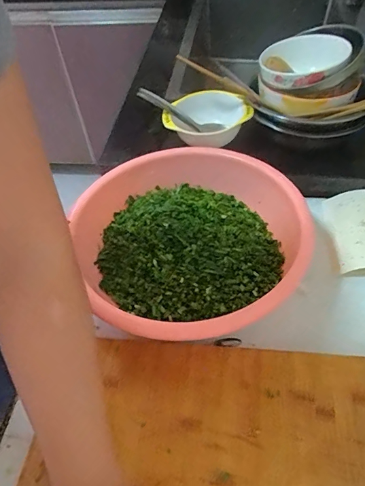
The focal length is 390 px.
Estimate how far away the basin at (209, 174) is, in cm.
50.5
